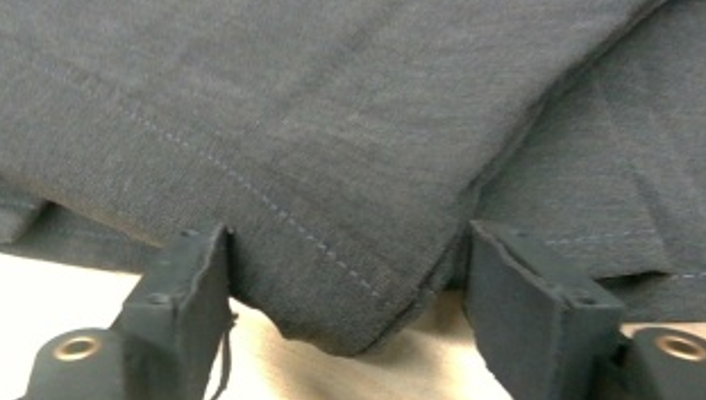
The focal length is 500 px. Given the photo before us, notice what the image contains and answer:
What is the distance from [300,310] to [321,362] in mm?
26

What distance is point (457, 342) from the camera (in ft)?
0.410

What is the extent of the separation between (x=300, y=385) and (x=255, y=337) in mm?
18

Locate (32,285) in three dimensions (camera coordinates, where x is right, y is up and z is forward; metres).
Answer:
(-0.101, -0.027, 0.146)

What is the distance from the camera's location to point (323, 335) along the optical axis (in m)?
0.108

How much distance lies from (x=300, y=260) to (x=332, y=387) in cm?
3.9

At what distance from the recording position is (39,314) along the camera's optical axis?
14.1 centimetres

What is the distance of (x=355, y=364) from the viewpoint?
12.3 centimetres

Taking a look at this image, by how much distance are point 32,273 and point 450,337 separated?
129 mm

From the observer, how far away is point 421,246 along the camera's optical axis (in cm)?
11.1

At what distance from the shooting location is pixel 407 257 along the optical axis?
110 mm

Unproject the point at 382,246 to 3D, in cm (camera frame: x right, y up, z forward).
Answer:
(0.6, -1.0, 11.0)

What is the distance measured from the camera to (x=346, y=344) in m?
0.109

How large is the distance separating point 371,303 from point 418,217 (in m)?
0.023

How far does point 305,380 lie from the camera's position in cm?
12.8

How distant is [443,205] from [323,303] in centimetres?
3.6

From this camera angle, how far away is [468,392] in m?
0.126

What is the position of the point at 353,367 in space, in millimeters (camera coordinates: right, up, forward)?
(0, -42, 123)

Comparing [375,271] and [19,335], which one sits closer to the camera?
[375,271]
